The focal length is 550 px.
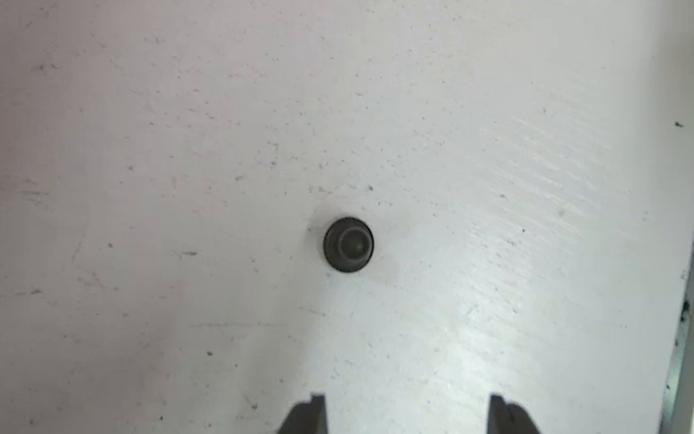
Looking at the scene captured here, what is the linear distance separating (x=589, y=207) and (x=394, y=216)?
0.230ft

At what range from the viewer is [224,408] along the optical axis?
171mm

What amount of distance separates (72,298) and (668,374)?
0.188 m

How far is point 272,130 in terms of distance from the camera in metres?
0.177

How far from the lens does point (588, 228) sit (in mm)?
188

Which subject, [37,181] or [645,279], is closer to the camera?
[37,181]

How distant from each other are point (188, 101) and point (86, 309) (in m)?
0.062

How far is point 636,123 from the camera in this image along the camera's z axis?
193mm

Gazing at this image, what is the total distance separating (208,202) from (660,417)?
0.160 metres

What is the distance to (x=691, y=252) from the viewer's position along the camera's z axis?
191 millimetres

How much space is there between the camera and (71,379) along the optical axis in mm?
167

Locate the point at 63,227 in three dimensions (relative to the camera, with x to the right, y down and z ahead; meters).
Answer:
(-0.079, 0.001, 0.169)

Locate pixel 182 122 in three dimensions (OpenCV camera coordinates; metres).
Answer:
(-0.050, -0.028, 0.174)

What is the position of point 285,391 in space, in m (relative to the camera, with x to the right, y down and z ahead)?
(-0.017, 0.046, 0.173)

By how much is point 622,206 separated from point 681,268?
1.15 inches

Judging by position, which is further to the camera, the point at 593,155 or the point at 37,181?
the point at 593,155

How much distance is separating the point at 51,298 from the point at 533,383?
0.145m

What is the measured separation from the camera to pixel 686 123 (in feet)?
0.640

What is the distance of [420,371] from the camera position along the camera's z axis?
17.8cm

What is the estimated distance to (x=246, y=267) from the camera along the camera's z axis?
17.4cm
